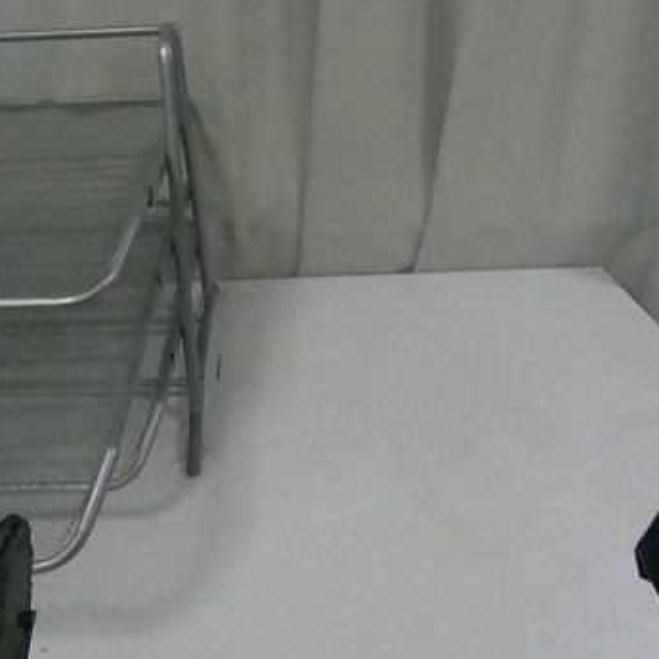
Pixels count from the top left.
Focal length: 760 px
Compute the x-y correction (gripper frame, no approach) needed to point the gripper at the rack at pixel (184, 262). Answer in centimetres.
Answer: 5.3 centimetres to the left, 13.2 centimetres down.
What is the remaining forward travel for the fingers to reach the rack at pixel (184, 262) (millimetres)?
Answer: 384 millimetres.
